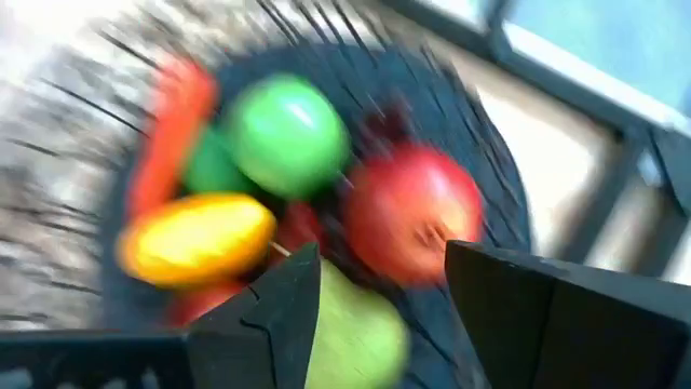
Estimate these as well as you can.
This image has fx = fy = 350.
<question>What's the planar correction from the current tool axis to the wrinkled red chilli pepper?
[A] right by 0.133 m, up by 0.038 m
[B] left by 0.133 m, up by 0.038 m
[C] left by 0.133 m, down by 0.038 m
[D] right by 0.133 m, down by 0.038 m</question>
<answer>B</answer>
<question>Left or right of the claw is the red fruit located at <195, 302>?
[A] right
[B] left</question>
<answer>B</answer>
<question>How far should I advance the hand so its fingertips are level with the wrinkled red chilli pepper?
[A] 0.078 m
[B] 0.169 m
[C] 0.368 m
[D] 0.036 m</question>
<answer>B</answer>
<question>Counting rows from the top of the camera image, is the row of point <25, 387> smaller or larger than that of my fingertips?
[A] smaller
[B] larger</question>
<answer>B</answer>
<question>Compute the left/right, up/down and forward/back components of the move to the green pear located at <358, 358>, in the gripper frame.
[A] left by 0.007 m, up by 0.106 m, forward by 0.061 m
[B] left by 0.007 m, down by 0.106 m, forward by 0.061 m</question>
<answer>B</answer>
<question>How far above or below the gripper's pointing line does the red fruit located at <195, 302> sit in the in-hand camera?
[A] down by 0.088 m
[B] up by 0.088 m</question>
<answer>A</answer>
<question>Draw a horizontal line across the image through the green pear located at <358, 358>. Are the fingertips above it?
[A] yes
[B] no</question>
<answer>A</answer>
